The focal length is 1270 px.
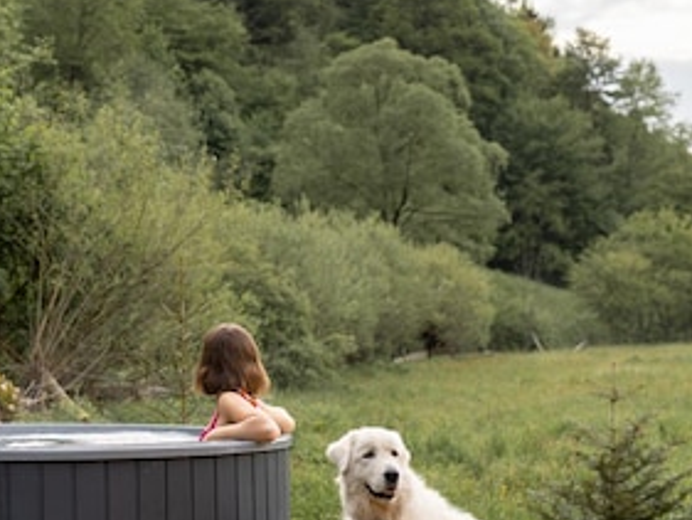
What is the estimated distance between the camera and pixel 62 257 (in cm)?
1338

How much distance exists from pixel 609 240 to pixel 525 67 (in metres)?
16.1

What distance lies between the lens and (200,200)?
49.4ft

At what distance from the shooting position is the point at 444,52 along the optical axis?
204 feet

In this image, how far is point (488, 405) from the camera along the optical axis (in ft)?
67.4

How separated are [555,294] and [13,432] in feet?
146

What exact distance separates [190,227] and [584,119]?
165ft

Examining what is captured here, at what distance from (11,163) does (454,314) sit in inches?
894

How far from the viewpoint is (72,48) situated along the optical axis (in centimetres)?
4173

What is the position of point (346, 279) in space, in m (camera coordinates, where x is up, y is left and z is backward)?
(-0.43, 0.01, -27.41)

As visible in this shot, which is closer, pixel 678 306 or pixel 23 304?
pixel 23 304

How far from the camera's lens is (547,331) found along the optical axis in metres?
41.7

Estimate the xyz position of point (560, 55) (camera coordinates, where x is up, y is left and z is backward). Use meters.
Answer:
(11.60, -12.06, -75.14)

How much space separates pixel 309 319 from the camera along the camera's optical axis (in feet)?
79.1

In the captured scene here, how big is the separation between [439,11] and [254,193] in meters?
19.0

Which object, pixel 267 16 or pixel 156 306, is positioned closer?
pixel 156 306

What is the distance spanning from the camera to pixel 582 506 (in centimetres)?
745

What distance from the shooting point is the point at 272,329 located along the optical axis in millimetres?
22732

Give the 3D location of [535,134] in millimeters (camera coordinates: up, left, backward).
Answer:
(5821, -8735, -61132)

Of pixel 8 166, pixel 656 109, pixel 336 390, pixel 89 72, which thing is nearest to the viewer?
pixel 8 166

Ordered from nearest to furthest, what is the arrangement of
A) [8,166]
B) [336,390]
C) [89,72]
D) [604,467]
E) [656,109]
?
[604,467]
[8,166]
[336,390]
[89,72]
[656,109]

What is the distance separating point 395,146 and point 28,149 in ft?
113

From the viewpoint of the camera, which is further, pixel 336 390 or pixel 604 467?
pixel 336 390
